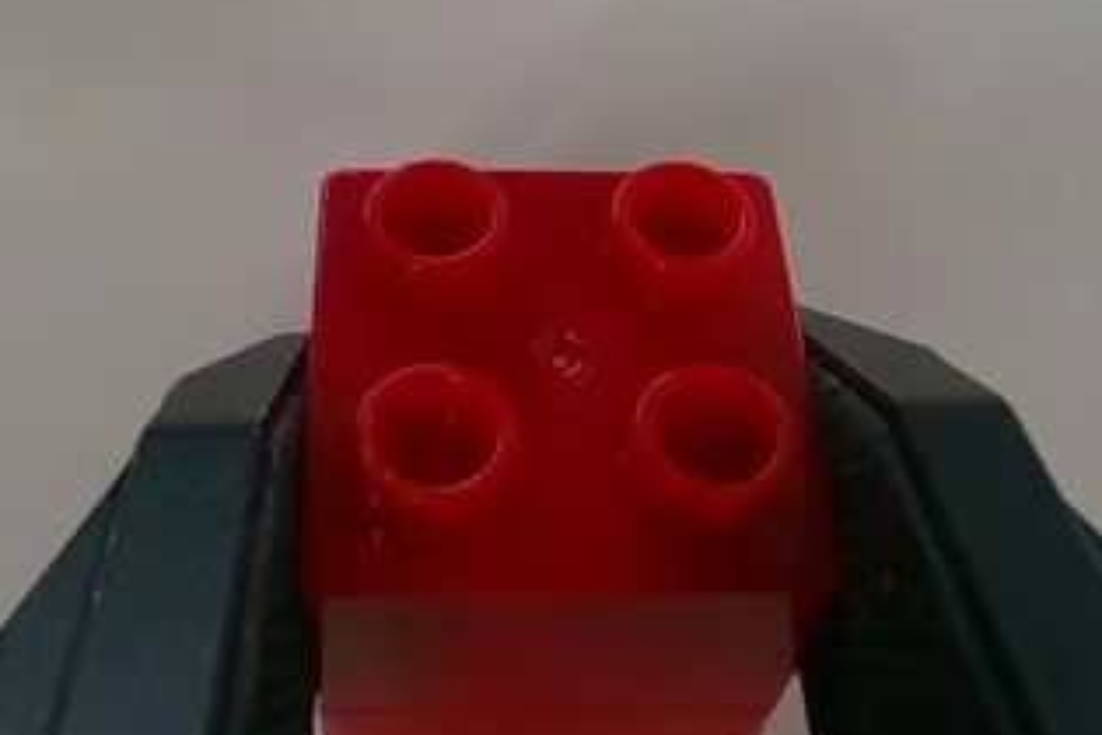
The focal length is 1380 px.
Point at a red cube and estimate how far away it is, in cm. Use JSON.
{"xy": [561, 488], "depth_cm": 7.8}
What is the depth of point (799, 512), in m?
0.08
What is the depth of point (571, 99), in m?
0.15
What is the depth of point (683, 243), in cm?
8.9
